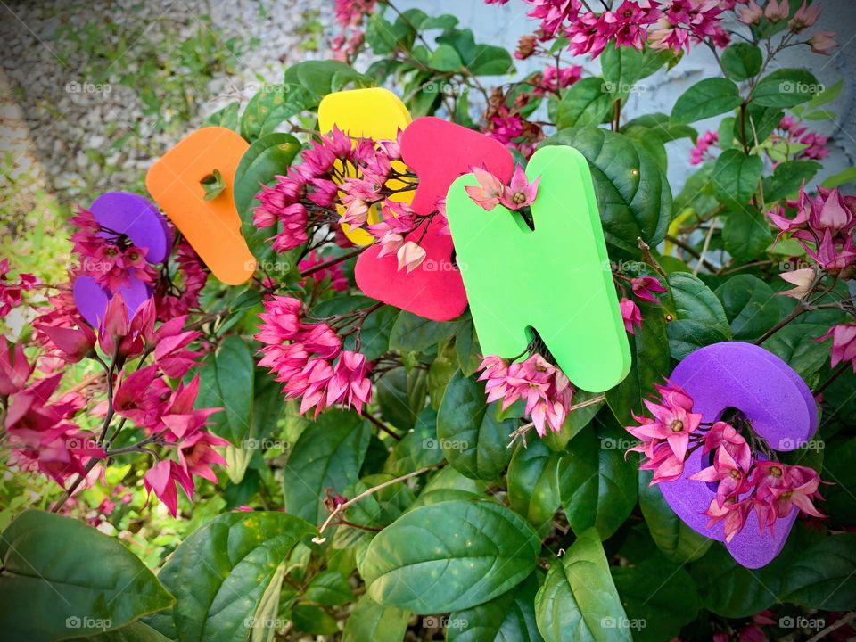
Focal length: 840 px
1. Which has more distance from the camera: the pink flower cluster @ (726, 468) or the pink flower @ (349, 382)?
the pink flower
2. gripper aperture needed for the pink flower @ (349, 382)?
17 mm
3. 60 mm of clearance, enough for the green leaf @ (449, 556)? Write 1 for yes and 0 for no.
1
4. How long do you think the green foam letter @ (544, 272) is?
88 mm
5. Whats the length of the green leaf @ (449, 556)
76 mm
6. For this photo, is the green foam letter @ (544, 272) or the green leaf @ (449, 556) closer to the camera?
the green foam letter
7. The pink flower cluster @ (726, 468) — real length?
72 mm
